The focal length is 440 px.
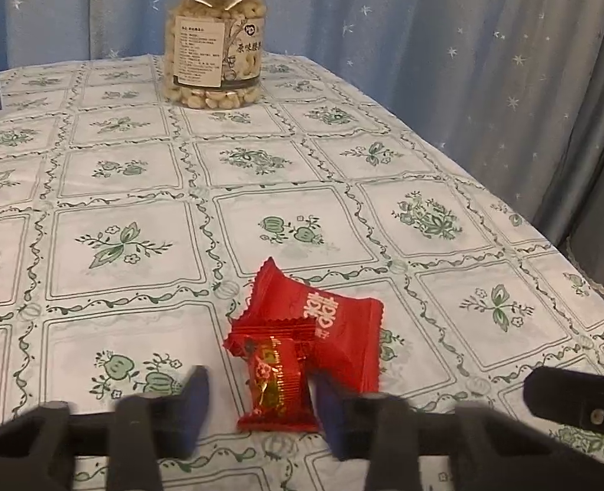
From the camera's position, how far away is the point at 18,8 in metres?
0.440

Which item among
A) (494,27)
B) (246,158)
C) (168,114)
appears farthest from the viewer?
(494,27)

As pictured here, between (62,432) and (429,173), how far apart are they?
329mm

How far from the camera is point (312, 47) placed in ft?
2.249

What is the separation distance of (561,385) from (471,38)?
0.753 meters

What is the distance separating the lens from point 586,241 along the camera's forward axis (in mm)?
1028

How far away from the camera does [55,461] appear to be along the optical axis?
0.065m

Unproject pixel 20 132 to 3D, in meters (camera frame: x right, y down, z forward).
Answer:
(-0.242, -0.103, 0.317)

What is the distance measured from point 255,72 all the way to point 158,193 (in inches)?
7.95

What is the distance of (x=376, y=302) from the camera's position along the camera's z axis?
200 millimetres

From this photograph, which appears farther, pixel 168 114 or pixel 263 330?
pixel 168 114

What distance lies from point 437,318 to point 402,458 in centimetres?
16.0

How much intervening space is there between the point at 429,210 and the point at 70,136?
0.947ft

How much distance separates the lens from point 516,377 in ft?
0.648

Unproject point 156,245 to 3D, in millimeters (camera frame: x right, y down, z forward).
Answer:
(-79, 0, 230)

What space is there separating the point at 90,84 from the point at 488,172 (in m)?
0.994

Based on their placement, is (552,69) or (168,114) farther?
(552,69)

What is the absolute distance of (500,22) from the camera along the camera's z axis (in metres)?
0.800

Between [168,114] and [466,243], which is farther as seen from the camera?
[168,114]

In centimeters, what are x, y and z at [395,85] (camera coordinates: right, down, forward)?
(19.1, -32.1, 83.1)

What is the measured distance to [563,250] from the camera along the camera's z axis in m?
1.119

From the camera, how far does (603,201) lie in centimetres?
96.3

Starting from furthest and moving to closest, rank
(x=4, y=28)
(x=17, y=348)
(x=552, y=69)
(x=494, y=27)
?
(x=552, y=69), (x=494, y=27), (x=4, y=28), (x=17, y=348)
